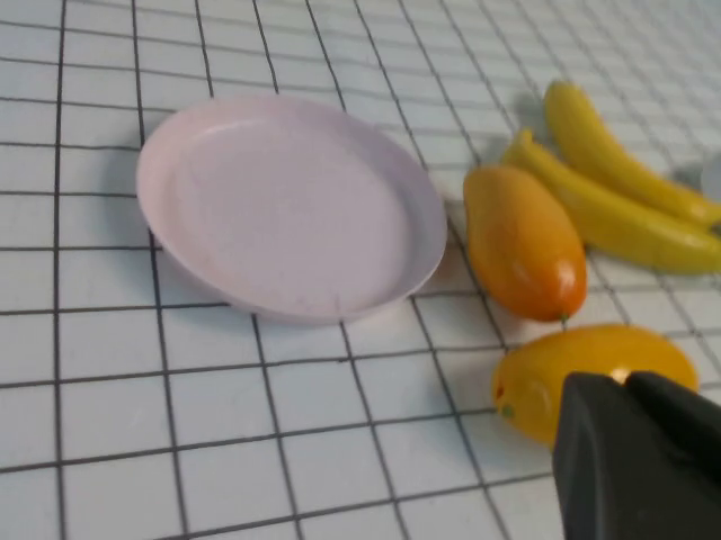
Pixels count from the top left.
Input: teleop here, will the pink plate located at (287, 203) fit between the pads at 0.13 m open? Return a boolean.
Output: False
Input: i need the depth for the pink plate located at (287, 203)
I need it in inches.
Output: 15.9 in, roughly.
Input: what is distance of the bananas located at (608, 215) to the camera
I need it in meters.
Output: I'd estimate 0.433 m.
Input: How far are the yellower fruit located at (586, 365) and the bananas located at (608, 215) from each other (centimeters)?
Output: Approximately 15.0 cm.
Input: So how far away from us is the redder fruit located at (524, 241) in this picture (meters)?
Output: The camera is 0.365 m from the redder fruit located at (524, 241).
